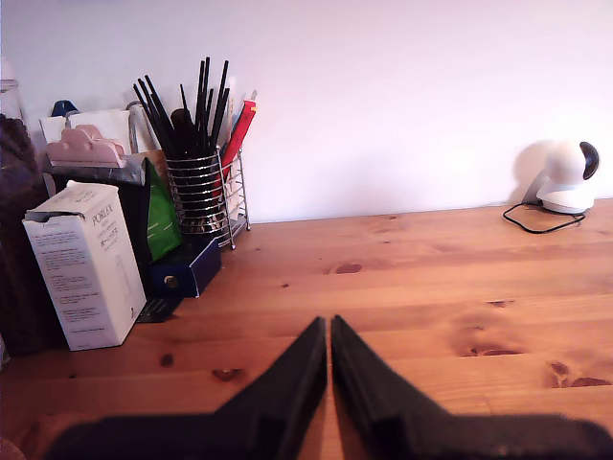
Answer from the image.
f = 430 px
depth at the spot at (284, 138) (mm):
715
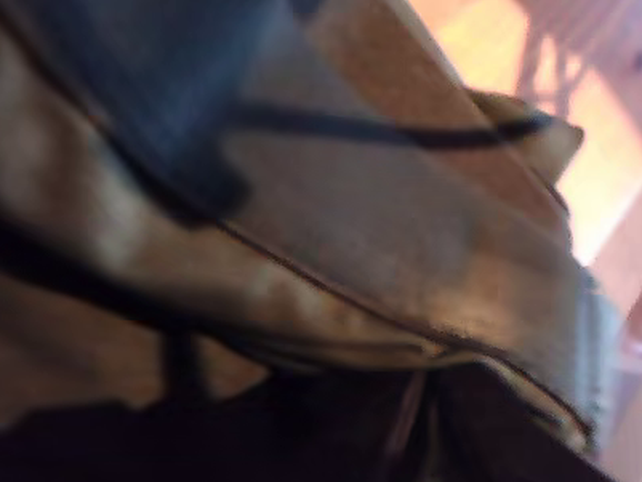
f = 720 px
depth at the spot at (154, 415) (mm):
137
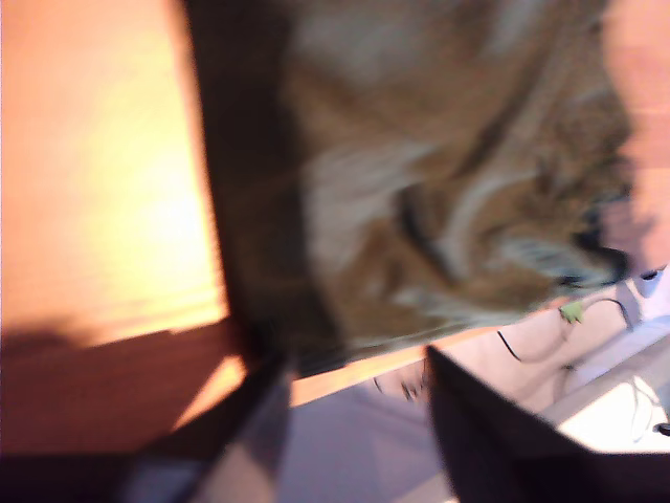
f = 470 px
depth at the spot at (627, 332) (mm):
384
